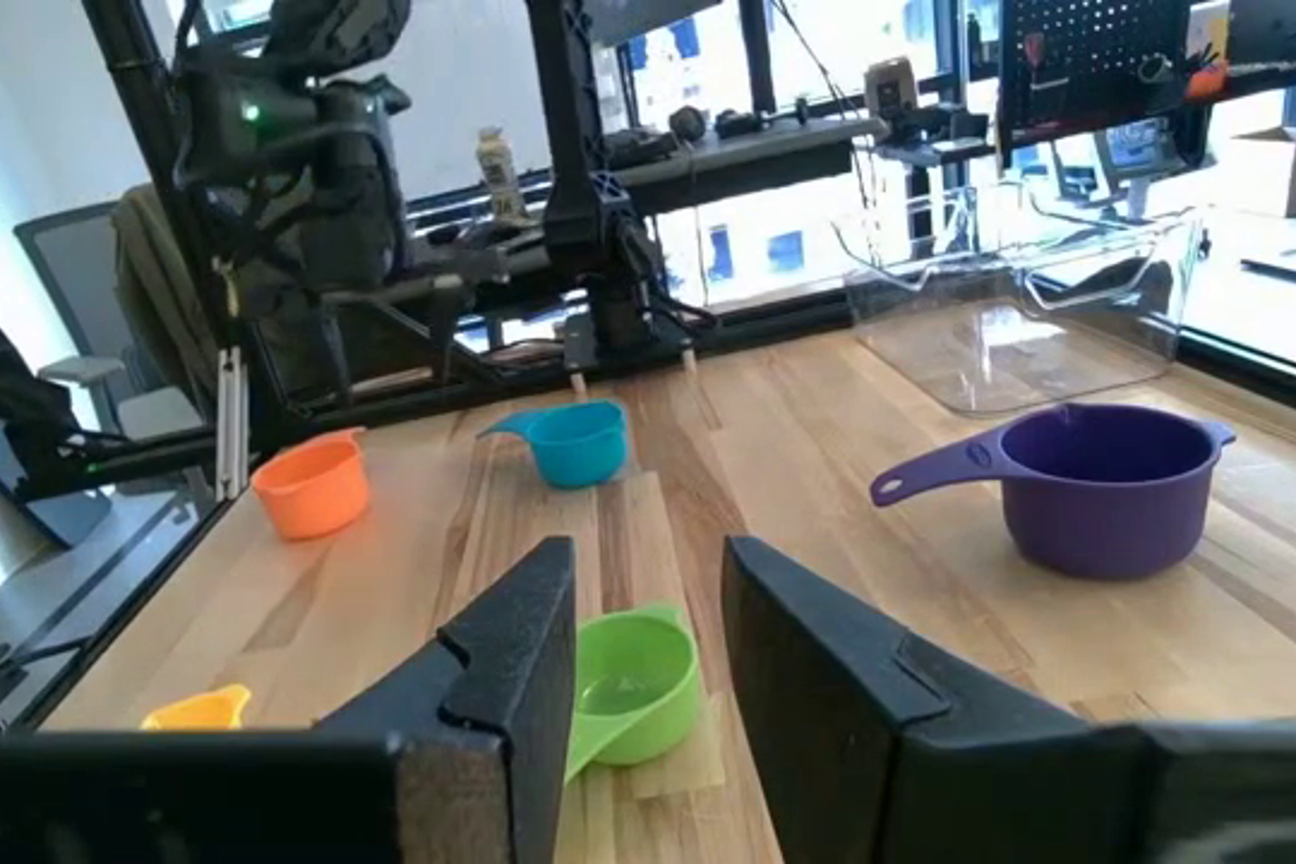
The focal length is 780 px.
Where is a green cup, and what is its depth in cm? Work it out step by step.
Position in the image: (634, 656)
Edges: (630, 765), (644, 607)
Apparent size = √((644 - 630)² + (765 - 607)²) = 159 px
Physical size ≈ 6.7 cm
Depth = focal length · physical size / apparent size = 780 · 6.7 / 159 = 32.9 cm
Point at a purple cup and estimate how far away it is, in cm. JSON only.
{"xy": [1083, 524], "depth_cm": 34.1}
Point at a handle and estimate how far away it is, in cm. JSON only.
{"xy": [970, 459], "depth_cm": 36.9}
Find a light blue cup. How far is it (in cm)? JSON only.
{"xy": [577, 433], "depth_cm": 59.1}
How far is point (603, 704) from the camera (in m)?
0.34
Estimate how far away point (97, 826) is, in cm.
3.5
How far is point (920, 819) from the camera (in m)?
0.06
